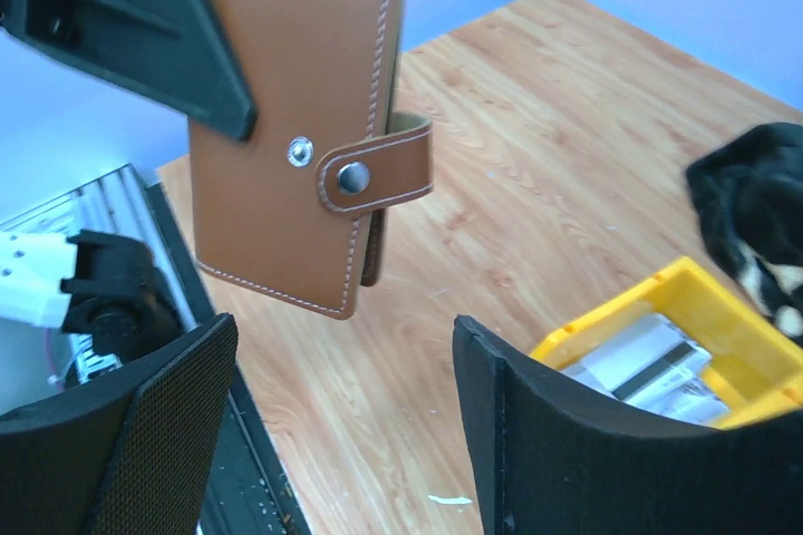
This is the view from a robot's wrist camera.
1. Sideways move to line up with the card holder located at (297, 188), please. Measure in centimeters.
left 1.5
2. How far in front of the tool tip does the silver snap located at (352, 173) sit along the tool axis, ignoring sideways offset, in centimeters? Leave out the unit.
2.9
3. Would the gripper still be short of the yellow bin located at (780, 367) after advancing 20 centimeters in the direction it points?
No
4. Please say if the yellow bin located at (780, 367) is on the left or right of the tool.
right
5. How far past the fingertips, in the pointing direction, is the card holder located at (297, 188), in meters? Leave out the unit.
0.036
